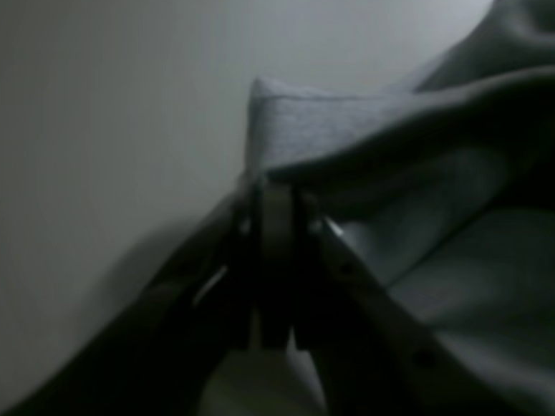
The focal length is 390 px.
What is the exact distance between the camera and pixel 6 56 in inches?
6.40

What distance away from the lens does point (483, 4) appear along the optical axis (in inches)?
6.82

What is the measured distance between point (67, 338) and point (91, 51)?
0.118 m

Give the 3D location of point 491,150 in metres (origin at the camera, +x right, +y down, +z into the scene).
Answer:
(0.081, -0.022, 0.149)

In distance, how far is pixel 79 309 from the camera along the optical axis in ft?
0.504

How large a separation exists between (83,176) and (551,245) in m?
0.189

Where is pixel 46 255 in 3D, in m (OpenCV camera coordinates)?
(-0.094, 0.020, 0.155)

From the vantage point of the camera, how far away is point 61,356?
0.152 m

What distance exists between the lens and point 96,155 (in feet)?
0.525

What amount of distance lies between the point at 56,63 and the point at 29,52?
1.2 cm

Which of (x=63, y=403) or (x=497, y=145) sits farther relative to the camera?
(x=497, y=145)

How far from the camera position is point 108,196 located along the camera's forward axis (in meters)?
0.159

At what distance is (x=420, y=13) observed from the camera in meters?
0.171

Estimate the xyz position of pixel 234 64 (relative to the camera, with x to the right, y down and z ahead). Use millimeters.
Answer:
(-18, -60, 166)

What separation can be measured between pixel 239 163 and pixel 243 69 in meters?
0.040

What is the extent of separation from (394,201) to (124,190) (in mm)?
107

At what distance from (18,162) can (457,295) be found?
0.181 metres

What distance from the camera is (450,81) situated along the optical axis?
0.159m

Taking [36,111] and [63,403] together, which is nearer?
[63,403]

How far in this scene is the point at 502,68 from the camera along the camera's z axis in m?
0.154

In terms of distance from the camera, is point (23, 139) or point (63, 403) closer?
point (63, 403)
